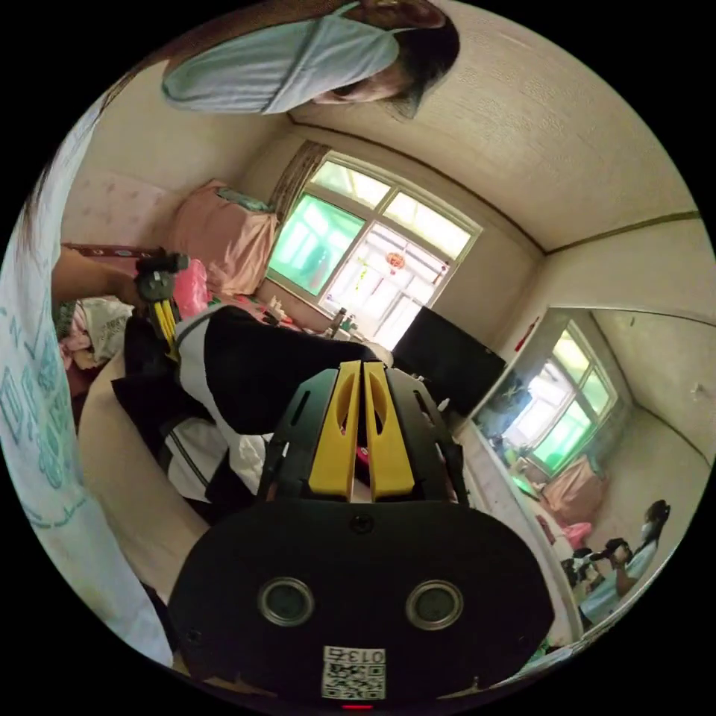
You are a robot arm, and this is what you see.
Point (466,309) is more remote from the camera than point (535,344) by 0.50 m.
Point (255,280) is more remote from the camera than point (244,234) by 0.36 m.
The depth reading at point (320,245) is 1.95 m.
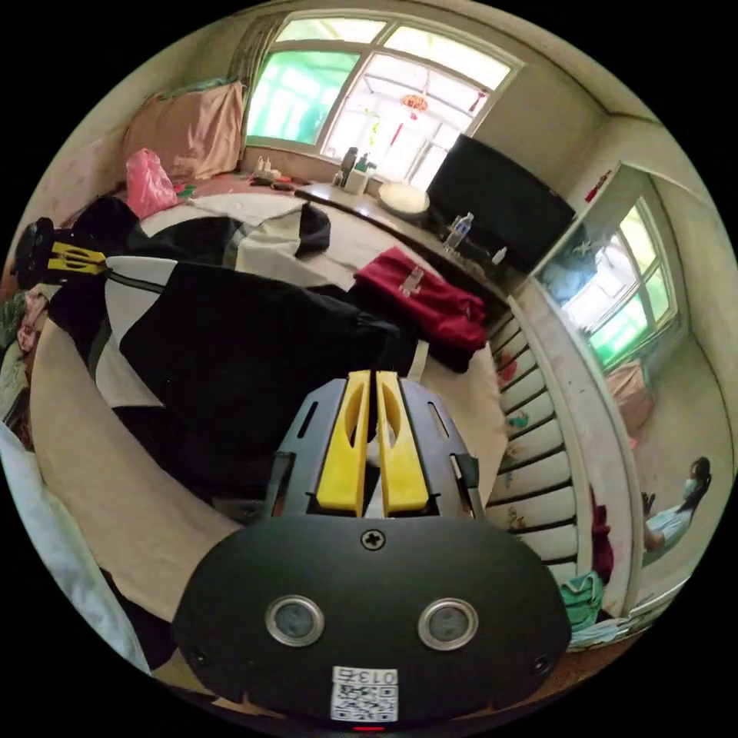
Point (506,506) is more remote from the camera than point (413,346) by 0.22 m.
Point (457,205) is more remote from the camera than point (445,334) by 0.62 m.
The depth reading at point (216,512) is 0.19 m.
